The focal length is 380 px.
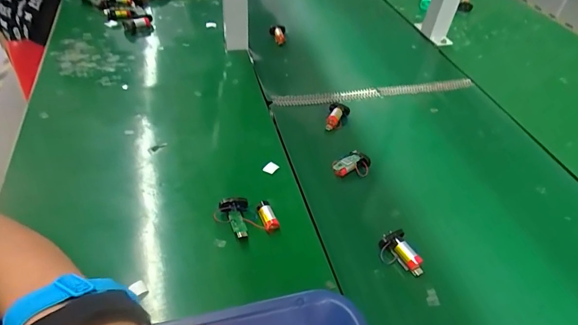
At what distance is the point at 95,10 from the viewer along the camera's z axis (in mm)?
744

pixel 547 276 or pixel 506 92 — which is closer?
pixel 547 276

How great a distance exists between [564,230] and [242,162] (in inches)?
16.57

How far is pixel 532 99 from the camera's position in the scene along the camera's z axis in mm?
690

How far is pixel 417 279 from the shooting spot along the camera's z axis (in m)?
0.408

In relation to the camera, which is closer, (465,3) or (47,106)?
(47,106)

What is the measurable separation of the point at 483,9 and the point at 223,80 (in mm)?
706

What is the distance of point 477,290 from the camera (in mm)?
409

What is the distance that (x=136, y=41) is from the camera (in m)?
0.713

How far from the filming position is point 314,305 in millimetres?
341

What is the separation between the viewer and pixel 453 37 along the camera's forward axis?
83.2 centimetres

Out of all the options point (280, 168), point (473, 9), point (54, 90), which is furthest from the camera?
point (473, 9)

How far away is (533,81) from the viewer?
74.3 cm

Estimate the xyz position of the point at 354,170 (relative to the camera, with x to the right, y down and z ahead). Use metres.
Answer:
(0.090, 0.010, 0.517)

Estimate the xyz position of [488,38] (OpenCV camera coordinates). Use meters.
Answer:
(0.446, -0.278, 0.841)

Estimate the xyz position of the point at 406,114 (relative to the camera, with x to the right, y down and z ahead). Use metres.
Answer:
(0.193, -0.079, 0.622)

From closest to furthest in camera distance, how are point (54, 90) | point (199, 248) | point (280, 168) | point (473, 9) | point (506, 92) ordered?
point (199, 248) < point (280, 168) < point (54, 90) < point (506, 92) < point (473, 9)

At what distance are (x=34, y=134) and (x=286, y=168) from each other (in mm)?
333

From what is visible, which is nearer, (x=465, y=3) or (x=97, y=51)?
(x=97, y=51)

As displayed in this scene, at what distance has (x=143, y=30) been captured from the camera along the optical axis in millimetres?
730

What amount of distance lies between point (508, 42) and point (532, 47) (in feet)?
0.158

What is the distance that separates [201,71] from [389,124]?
33.1 centimetres

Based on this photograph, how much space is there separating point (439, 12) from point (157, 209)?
0.682 m
